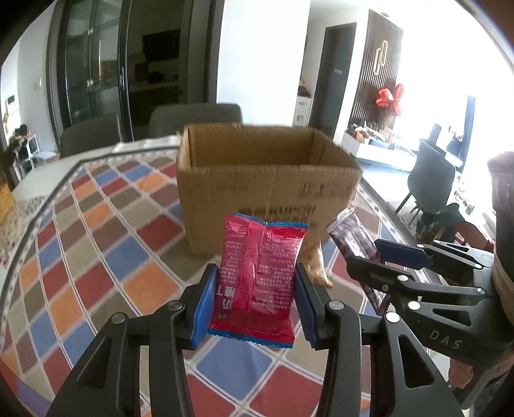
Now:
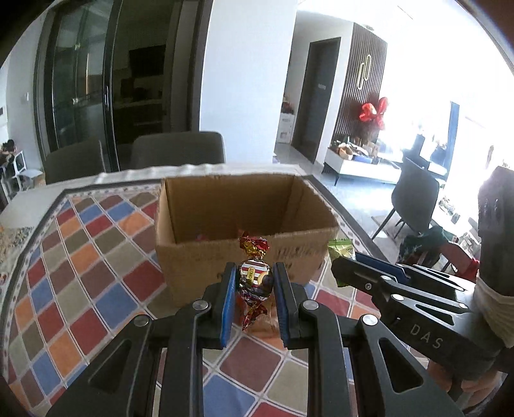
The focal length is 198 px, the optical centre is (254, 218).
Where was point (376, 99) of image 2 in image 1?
[393, 85]
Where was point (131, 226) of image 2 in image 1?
[148, 185]
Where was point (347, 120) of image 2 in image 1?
[363, 105]
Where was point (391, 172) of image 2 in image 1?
[407, 159]
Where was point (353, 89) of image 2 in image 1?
[370, 74]
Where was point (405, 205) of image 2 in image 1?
[421, 189]
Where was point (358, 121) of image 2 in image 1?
[375, 106]
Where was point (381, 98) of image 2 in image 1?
[397, 84]
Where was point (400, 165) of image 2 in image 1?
[416, 153]
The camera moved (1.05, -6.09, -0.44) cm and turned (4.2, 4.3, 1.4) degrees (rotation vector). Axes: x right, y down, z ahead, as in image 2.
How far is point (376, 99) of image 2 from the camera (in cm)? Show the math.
In image 1: (393, 85)
Lens distortion: too large to triangulate
Depth by eye ≈ 202.5 cm
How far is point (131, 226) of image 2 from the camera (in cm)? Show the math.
In image 1: (148, 185)
Lens distortion: too large to triangulate
Depth by eye ≈ 39.7 cm
